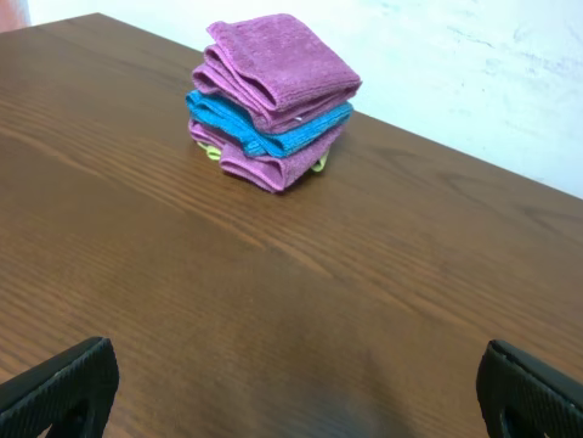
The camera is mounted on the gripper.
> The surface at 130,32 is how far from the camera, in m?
I'd estimate 0.636m.
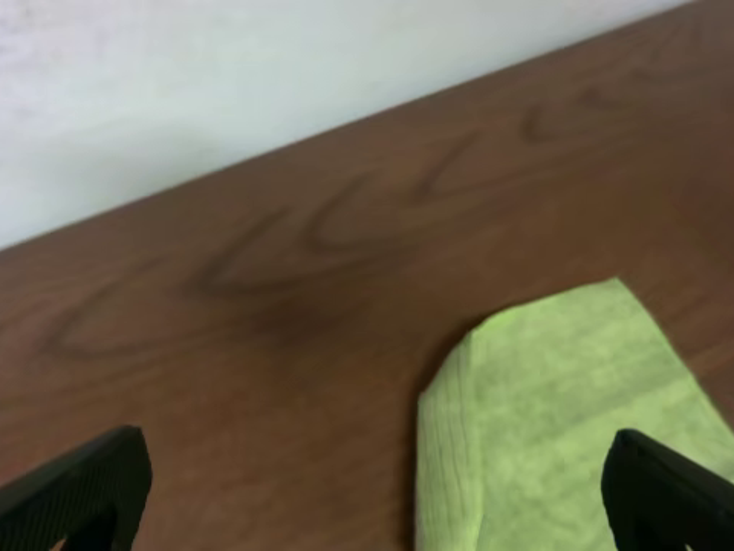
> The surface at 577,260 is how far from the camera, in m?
I'd estimate 0.401m.
